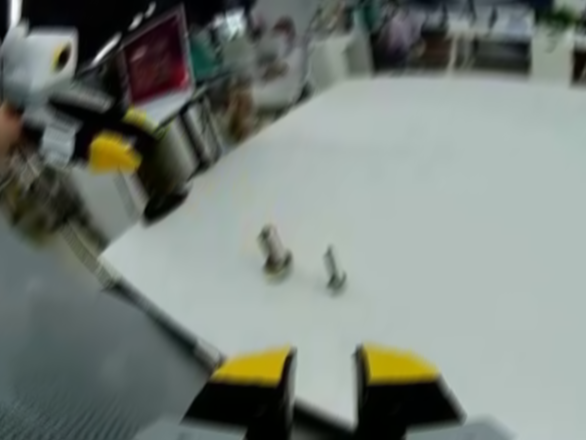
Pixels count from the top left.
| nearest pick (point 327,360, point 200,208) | Point 327,360 |
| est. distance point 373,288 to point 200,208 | 41 centimetres |
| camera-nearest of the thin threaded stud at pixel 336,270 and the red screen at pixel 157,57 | The thin threaded stud |
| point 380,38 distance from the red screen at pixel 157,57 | 381 centimetres |
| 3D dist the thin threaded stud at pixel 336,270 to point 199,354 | 20 centimetres |
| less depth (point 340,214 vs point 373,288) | Point 373,288 |
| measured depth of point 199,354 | 35 centimetres |
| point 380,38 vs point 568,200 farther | Point 380,38 |
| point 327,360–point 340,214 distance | 25 centimetres |
